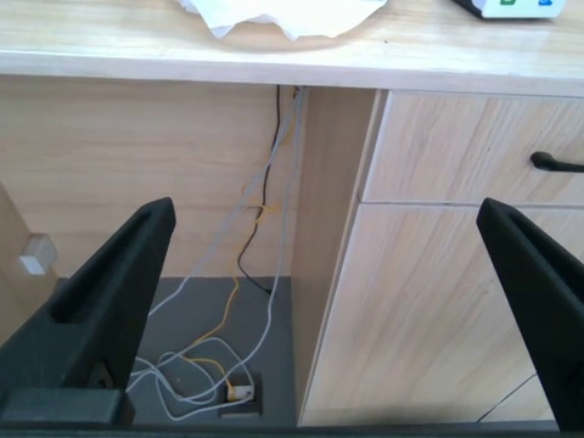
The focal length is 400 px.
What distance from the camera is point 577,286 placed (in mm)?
94

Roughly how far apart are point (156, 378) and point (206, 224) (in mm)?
450

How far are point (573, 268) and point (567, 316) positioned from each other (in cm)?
1.7

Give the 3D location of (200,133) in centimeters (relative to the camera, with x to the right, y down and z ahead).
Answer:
(-21.2, -19.6, 92.0)

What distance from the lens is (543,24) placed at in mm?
407

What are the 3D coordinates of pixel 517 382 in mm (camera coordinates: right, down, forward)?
(479, 348, 819)

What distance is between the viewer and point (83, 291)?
0.090m

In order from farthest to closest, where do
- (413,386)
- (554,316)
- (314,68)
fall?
1. (413,386)
2. (314,68)
3. (554,316)

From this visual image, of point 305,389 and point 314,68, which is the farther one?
point 305,389

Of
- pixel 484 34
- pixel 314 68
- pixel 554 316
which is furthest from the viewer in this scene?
pixel 484 34

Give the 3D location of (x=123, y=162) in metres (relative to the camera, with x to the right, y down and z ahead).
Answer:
(-0.413, -0.137, 0.976)

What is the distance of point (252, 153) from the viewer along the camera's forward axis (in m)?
0.963

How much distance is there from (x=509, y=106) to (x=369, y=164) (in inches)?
5.23

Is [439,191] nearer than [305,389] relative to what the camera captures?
Yes

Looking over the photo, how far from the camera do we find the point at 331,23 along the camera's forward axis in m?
0.336

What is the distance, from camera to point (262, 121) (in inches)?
35.27

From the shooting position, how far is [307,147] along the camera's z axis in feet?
2.710

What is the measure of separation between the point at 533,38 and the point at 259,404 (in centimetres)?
101.8

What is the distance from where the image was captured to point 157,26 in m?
0.350

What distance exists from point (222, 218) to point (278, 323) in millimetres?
367

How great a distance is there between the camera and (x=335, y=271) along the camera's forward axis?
0.532 meters

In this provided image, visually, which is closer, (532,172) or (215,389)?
(532,172)

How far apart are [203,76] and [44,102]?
734mm
